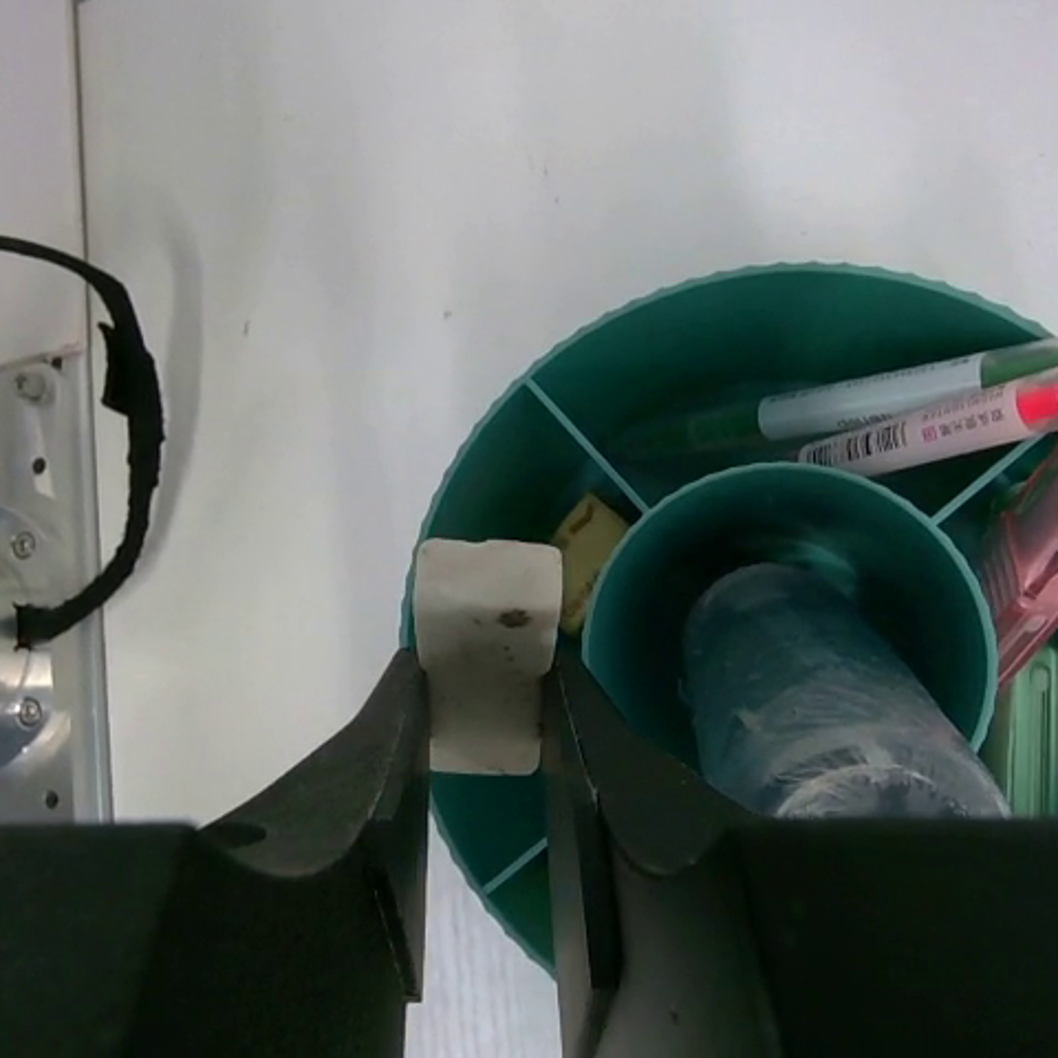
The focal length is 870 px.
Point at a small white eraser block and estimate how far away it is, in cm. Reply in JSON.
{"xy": [488, 651], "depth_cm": 12.9}
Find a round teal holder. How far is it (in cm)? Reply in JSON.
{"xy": [488, 474], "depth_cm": 19.6}
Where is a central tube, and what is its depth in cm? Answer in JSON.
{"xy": [631, 574], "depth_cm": 15.8}
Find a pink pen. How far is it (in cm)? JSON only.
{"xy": [1039, 408], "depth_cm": 13.6}
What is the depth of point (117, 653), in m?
0.307
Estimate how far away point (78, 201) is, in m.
0.331
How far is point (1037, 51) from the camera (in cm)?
24.5
